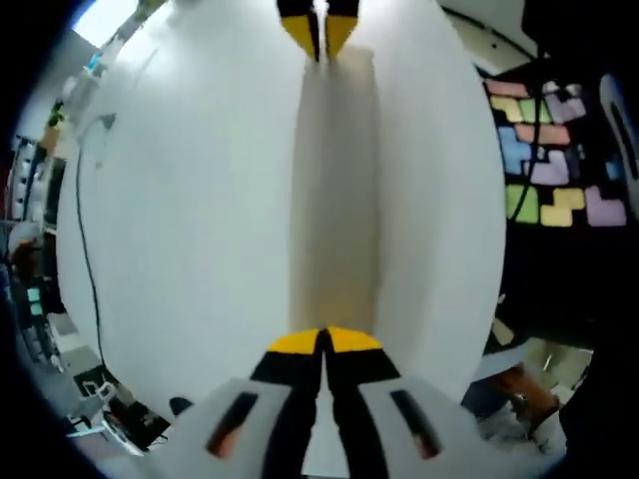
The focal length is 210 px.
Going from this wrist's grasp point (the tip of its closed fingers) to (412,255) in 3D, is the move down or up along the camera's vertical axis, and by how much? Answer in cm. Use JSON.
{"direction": "up", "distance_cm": 3.7}

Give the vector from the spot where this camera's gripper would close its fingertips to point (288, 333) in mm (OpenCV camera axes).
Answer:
(-26, 23, 23)

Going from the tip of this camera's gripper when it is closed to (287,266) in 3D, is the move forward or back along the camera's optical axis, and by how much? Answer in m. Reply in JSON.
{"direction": "forward", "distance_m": 0.025}

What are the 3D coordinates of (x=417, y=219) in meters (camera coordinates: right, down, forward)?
(0.067, -0.014, 0.142)

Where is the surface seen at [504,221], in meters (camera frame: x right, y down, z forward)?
(0.158, -0.015, 0.134)

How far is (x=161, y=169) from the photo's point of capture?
6.43 inches

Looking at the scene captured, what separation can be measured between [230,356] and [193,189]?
0.508 ft

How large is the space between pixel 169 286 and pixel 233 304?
7.9 centimetres

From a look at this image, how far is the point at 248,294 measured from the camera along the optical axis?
0.152m

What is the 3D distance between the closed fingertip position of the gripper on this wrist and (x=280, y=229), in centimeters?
6.9

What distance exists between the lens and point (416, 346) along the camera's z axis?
5.51 inches

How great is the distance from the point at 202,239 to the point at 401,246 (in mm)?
160

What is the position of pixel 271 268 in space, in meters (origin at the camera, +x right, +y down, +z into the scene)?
(-0.040, 0.023, 0.150)

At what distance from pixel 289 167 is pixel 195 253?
10.9 cm

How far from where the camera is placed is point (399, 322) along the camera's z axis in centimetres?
14.2

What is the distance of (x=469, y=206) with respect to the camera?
138mm

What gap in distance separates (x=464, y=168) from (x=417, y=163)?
4.5 cm

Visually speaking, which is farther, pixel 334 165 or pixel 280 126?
pixel 280 126

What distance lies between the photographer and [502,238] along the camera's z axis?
0.441 feet

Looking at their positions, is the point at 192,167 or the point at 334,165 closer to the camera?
the point at 334,165

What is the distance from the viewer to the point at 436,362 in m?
0.138

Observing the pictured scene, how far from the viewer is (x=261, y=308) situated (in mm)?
151

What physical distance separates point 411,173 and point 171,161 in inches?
8.93

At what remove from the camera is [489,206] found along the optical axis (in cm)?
13.6

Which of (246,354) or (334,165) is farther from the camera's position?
(246,354)
